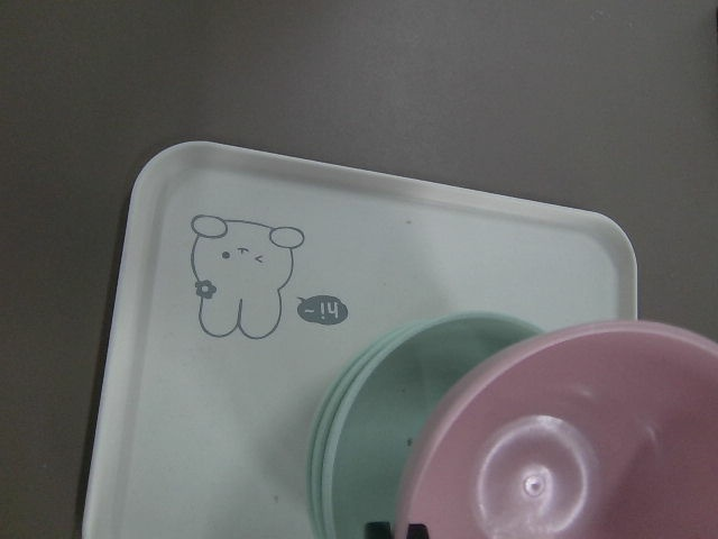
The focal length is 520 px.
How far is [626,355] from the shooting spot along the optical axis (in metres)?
0.191

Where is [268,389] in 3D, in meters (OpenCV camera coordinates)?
(-0.048, 0.062, 0.276)

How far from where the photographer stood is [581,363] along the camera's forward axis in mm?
195

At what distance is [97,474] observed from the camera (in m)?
0.245

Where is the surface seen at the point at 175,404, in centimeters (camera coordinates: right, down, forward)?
(-9.2, 6.6, 26.2)

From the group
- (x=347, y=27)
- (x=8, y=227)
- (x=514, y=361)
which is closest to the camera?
(x=514, y=361)

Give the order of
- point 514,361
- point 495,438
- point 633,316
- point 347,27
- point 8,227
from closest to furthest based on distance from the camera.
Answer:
point 514,361, point 495,438, point 8,227, point 347,27, point 633,316

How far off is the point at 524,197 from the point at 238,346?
0.202 m

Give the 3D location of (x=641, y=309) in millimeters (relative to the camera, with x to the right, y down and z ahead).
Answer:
(191, 25, 354)

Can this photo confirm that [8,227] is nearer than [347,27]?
Yes

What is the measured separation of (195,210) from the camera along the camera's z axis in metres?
0.277

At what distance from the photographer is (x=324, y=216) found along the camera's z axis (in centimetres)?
29.6

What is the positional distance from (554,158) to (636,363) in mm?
191

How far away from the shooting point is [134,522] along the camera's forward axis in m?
0.250

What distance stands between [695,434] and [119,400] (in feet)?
0.828

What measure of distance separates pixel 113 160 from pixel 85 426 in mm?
133

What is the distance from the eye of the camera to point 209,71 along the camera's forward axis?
289mm

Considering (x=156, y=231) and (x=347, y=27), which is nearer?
(x=156, y=231)

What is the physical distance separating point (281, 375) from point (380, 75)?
0.616 ft

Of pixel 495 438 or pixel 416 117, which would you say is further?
pixel 416 117

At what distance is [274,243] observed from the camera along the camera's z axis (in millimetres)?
287

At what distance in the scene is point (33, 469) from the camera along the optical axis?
24.2 cm

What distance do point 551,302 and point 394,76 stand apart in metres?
0.172
